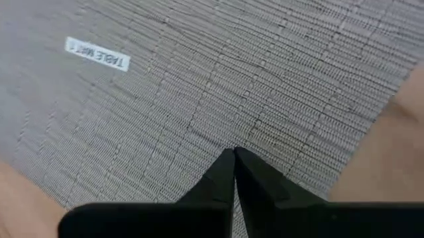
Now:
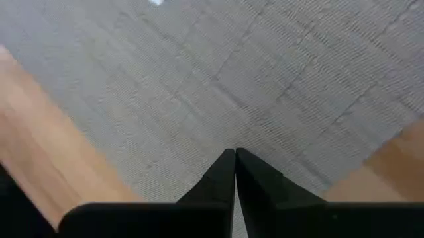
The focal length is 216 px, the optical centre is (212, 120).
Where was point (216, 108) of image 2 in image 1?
hidden
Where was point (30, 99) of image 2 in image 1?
out of view
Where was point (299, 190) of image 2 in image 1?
on the gripper
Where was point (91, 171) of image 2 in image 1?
out of view
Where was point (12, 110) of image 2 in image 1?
out of view
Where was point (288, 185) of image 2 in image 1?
on the gripper
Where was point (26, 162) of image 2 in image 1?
out of view
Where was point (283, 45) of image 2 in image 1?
hidden
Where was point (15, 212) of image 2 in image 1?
out of view
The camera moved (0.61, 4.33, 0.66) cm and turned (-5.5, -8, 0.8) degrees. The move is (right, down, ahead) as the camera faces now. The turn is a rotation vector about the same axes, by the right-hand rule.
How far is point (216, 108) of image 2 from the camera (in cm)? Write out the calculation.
Match in image 1: hidden, so can't triangulate
Estimated depth ~ 10.9 cm
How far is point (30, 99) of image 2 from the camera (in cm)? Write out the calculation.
Match in image 1: out of view, so can't triangulate
Estimated depth ~ 16.8 cm
